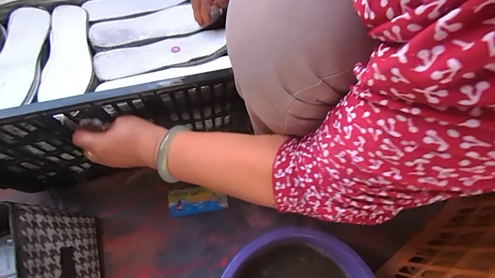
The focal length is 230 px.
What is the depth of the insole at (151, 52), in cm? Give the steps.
Edges: (94, 69), (226, 42)
Actual size ≈ 22.4 cm
Apparent size = √((226 - 94)² + (69 - 42)²) = 135 px
Distance = focal length · actual size / apparent size = 230 · 22.4 / 135 = 38.2 cm
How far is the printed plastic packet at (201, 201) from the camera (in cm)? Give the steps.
Edges: (168, 204), (226, 195)
Actual size ≈ 13.1 cm
Apparent size = √((226 - 168)² + (204 - 195)²) = 59 px
Distance = focal length · actual size / apparent size = 230 · 13.1 / 59 = 51.1 cm
